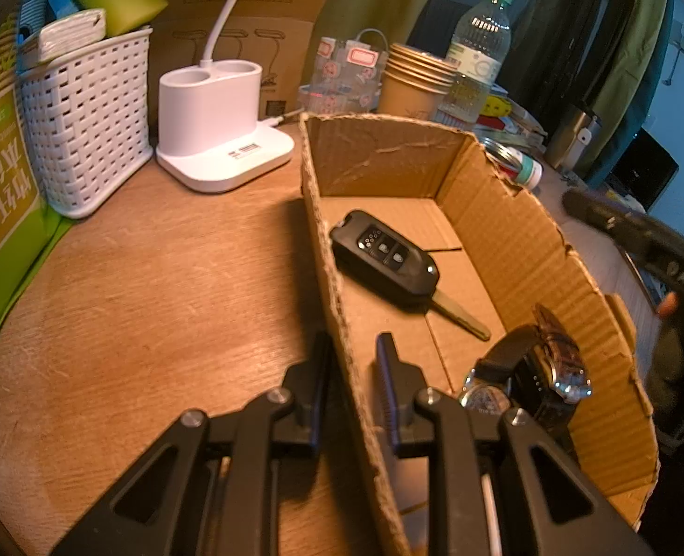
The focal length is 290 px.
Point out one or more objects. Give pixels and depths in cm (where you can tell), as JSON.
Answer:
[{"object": "cardboard box", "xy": [529, 231], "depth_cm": 14.3}, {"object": "wristwatch", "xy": [553, 371]}, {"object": "black car key", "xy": [385, 259], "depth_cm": 15.4}]

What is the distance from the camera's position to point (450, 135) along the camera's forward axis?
0.178m

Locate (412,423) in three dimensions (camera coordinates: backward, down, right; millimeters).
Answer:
(-71, 40, 19)

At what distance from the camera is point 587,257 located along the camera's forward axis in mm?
270

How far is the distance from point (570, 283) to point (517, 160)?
155mm

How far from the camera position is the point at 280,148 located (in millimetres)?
215

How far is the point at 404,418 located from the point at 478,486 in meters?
0.031

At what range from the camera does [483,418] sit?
0.228ft

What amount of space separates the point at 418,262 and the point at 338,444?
0.344ft

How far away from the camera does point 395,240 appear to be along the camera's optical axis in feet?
0.534

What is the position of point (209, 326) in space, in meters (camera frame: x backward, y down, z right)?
(-0.127, 0.023, -0.064)

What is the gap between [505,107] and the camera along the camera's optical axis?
39.5 cm

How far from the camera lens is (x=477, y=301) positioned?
0.171m

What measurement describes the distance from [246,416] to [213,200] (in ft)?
0.510

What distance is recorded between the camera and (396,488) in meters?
0.100

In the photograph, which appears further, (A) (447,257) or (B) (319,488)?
(A) (447,257)

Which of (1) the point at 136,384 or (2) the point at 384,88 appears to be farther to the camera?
(2) the point at 384,88
